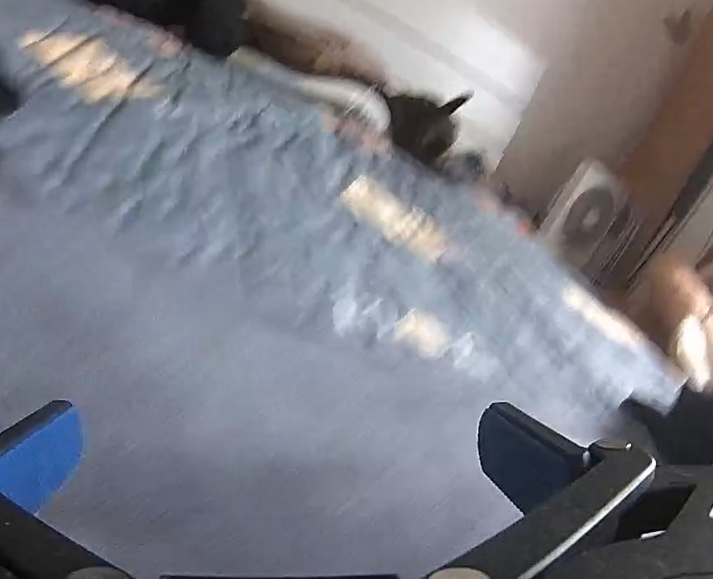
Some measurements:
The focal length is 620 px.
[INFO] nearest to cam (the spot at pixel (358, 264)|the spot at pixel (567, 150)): spot at pixel (358, 264)
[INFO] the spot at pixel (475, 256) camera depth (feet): 3.5
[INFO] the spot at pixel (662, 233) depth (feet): 6.6
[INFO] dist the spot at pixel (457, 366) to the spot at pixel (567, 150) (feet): 5.8
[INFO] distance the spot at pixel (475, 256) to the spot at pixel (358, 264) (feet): 1.3
